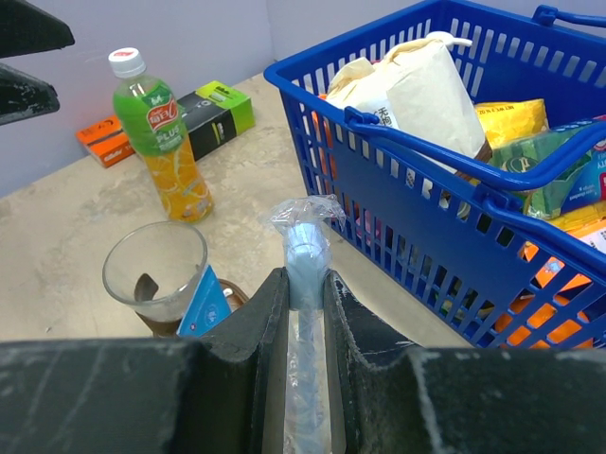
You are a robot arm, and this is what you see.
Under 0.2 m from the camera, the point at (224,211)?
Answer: no
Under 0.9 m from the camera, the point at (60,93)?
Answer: yes
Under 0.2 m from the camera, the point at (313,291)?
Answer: yes
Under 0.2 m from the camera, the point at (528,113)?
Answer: no
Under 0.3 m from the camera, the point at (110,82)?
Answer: no
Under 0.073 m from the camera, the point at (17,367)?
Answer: yes
